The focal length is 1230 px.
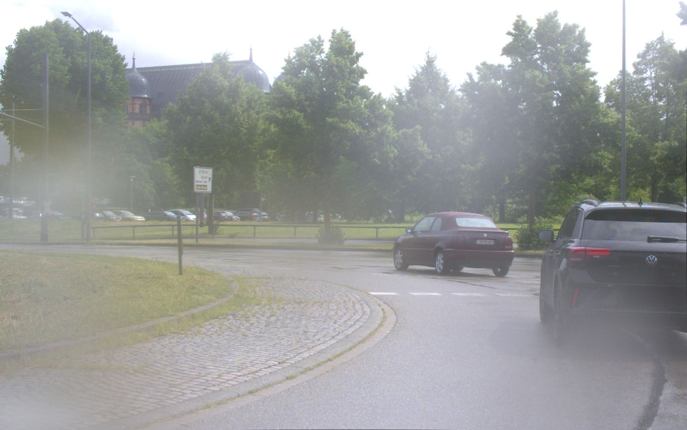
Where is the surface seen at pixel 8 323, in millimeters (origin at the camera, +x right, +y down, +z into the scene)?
(-3081, 1033, 11367)

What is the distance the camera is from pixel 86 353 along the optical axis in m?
10.4

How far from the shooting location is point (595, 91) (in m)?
45.6

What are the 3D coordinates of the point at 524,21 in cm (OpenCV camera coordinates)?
(693, -712, 4649)

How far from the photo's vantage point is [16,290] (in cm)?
1573

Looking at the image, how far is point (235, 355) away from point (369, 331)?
274 cm

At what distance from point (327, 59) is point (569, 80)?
12.0 metres

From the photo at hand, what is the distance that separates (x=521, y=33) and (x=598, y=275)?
3535 cm

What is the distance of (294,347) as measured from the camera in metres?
11.7

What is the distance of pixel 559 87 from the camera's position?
46110 mm

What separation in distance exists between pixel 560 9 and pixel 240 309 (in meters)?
35.1

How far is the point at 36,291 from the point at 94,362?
242 inches

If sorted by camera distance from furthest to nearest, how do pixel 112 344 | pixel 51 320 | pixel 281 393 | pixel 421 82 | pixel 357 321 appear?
pixel 421 82, pixel 357 321, pixel 51 320, pixel 112 344, pixel 281 393

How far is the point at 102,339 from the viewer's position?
11.0 metres

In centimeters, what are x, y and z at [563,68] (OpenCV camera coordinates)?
(840, -532, 4624)

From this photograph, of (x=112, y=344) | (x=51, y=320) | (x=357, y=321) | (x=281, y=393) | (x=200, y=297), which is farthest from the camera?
(x=200, y=297)

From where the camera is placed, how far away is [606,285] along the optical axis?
12178 millimetres

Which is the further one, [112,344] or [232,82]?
[232,82]

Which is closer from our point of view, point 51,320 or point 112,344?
point 112,344

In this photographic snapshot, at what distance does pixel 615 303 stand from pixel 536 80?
1332 inches

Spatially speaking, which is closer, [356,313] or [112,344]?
[112,344]

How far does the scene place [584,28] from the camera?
152 ft

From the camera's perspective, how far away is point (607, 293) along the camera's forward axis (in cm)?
1209
